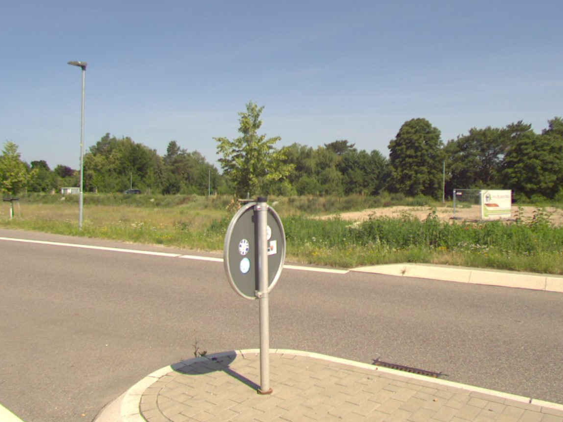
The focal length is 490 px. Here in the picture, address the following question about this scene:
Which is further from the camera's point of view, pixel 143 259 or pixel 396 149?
pixel 396 149

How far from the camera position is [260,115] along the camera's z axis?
13367 millimetres

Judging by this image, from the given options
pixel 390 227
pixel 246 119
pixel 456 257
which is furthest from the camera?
pixel 390 227

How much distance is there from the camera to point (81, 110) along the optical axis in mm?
14979

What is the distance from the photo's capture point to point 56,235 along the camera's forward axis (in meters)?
15.1

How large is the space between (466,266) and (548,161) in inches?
2676

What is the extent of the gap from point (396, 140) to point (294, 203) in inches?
911

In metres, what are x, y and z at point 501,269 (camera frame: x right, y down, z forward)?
(3.40, 0.87, 7.61)

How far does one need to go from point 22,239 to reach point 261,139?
7.30m

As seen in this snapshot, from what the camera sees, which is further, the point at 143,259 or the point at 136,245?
the point at 136,245

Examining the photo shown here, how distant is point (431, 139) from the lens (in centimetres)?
7404

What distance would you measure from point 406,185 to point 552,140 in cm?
2122

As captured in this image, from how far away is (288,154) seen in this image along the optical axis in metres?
13.6

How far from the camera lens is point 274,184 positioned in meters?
13.4

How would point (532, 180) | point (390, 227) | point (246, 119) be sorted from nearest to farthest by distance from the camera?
point (246, 119), point (390, 227), point (532, 180)

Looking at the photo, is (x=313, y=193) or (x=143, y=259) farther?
(x=313, y=193)

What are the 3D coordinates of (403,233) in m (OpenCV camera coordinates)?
(4.96, 0.86, 19.78)

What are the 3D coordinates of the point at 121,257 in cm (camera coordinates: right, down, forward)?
(-324, 91, 994)

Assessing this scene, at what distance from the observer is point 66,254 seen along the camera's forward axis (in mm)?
10664

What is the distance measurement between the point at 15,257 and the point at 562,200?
195 ft

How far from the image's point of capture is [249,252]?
34.6 feet

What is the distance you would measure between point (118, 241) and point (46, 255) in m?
2.67

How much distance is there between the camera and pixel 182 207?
235 feet
